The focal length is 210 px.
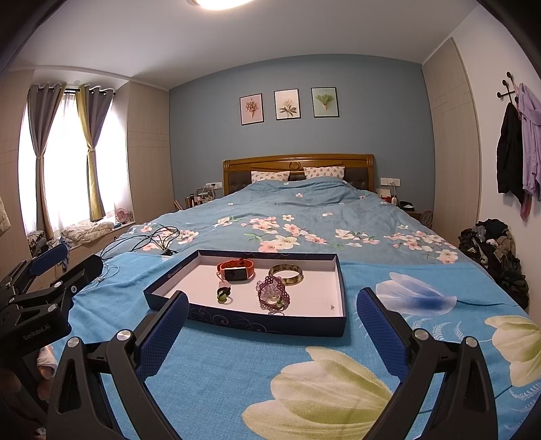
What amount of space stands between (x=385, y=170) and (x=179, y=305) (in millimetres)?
2515

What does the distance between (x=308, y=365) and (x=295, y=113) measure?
8.210 feet

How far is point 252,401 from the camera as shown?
0.477ft

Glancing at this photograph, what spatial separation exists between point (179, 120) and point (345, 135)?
7.564 feet

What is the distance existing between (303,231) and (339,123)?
180.5 centimetres

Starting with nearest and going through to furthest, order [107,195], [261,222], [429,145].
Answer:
[261,222] → [429,145] → [107,195]

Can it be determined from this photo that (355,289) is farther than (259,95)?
No

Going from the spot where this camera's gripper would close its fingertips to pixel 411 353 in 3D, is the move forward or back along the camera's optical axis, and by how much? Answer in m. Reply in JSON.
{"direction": "back", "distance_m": 0.074}

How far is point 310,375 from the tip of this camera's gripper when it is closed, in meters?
0.119

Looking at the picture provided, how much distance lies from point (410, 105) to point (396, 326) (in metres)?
2.786

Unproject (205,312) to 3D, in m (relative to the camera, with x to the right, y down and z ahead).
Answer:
(-0.087, 0.103, 0.250)

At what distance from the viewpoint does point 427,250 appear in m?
0.606

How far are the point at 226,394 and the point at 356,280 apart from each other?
10.82 inches

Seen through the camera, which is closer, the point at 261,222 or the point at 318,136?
the point at 261,222

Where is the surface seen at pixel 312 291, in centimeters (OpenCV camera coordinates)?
(6.6, 9.2, 32.0)

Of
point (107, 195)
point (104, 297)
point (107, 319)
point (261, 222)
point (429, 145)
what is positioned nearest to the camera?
point (107, 319)

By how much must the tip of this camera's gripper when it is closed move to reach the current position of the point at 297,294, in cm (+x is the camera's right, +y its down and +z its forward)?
(4.0, 5.8, 18.7)

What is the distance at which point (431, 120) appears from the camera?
167.0 cm

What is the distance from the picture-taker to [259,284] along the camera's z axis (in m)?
0.322

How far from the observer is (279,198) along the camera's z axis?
159.6cm

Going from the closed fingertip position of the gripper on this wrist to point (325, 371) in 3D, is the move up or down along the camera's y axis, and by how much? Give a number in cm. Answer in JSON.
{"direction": "down", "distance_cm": 10.3}

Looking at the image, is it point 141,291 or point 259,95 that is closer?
point 141,291

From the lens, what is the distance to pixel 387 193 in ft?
6.998

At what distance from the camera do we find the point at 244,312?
23.5 cm

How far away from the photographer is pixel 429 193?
1972 millimetres

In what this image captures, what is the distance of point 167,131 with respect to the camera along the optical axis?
2.568m

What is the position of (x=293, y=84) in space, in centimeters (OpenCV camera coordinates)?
(26.5, -179.9, 201.1)
